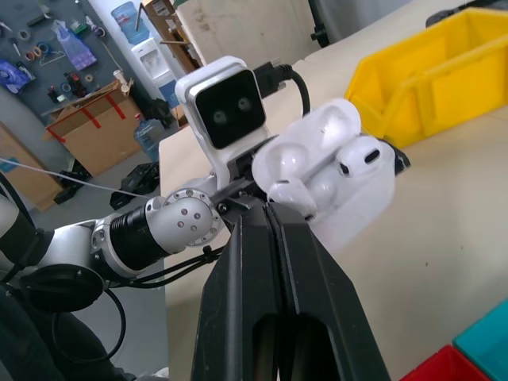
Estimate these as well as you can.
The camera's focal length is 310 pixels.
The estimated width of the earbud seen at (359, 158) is 0.017 m.
